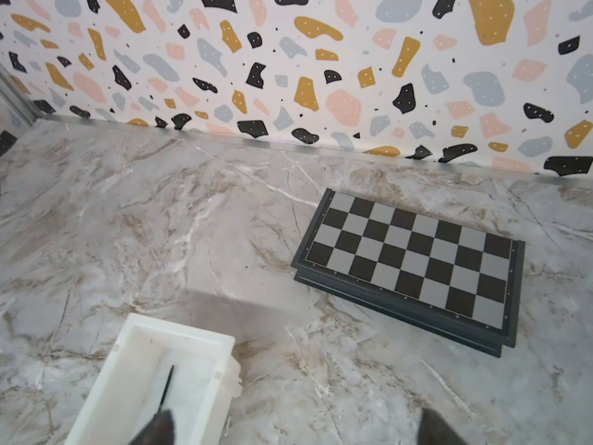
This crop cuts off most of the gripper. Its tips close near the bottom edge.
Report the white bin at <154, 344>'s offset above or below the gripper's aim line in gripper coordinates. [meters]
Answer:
down 0.174 m
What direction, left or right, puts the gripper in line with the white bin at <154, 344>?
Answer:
left
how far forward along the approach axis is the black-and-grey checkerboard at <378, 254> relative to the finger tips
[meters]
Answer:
roughly 0.282 m
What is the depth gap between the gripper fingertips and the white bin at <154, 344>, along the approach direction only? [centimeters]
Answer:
roughly 22.2 cm
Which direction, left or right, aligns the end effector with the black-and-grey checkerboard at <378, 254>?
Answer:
right
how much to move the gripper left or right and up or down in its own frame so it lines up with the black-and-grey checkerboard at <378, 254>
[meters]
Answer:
right 0.095 m / down 0.094 m
